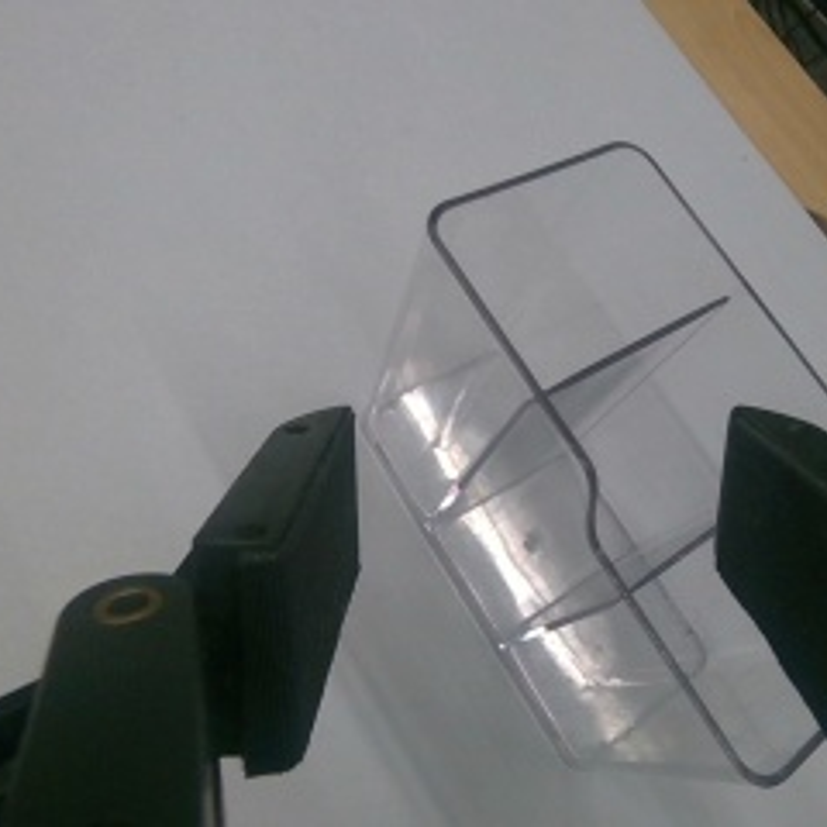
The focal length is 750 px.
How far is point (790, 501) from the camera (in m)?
0.084
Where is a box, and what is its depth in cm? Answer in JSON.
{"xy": [556, 346], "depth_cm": 21.9}
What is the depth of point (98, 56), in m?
0.267
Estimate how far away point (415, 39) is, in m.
0.313
